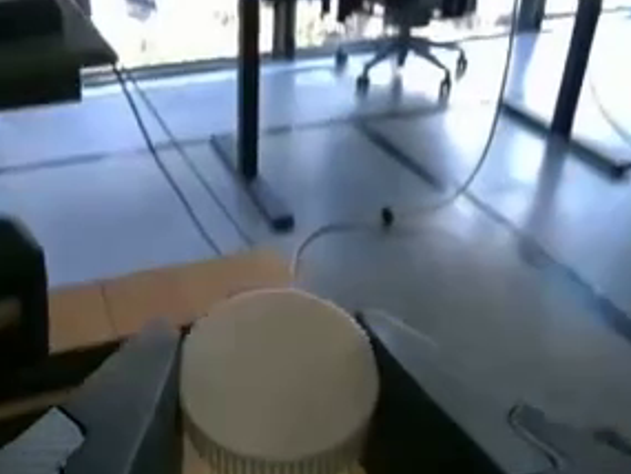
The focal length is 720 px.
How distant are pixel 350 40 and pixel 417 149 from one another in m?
1.103

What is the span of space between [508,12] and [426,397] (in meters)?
4.311

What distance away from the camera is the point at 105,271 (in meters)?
2.176

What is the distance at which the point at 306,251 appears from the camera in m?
2.366

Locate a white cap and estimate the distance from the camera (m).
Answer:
(277,441), 0.086 m

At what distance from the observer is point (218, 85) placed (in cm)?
359.2

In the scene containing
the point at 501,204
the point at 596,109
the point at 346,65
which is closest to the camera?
the point at 501,204

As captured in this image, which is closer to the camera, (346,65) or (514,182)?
(514,182)

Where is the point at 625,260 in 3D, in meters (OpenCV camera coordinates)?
(0.961, 0.071, 2.443)

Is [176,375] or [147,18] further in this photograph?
[147,18]

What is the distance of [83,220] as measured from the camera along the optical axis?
2.429m

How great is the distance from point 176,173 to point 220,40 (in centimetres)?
131.3

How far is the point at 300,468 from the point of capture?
0.284 feet

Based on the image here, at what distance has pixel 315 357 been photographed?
0.094 m

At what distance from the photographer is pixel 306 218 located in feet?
8.375

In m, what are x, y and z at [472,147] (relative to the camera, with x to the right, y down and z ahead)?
(0.636, -0.377, 3.126)

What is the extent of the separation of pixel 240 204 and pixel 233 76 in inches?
53.23

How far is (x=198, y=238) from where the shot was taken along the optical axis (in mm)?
2382
